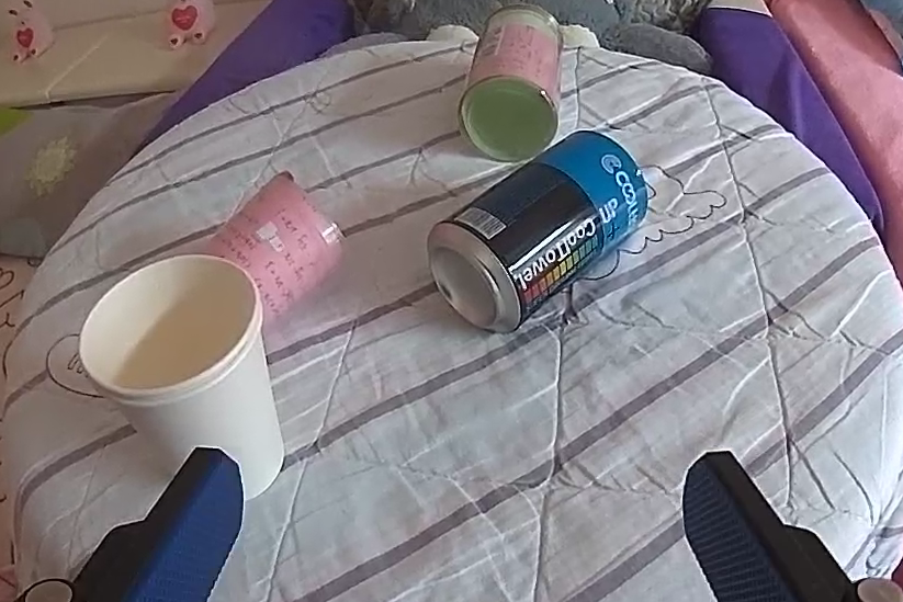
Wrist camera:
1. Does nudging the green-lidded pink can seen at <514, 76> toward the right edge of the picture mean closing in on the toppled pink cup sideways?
no
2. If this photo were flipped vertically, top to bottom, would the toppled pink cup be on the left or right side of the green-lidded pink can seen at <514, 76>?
left
